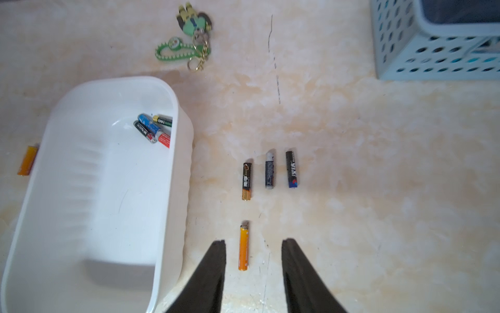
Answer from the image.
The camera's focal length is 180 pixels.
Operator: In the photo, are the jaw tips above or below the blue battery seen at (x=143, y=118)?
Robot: Below
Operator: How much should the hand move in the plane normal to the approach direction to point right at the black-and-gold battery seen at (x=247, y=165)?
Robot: Left 0.7 cm / down 2.3 cm
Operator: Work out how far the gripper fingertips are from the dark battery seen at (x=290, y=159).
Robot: 13.9 cm
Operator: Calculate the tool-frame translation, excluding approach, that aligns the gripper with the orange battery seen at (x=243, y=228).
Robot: Left 1.1 cm / down 7.7 cm
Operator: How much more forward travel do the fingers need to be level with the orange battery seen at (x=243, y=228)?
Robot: 8.5 cm
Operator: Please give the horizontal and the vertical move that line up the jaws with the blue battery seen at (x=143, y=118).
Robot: Left 16.1 cm / up 1.8 cm
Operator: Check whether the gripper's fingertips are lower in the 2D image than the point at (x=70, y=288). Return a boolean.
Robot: False
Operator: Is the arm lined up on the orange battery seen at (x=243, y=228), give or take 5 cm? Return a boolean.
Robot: False
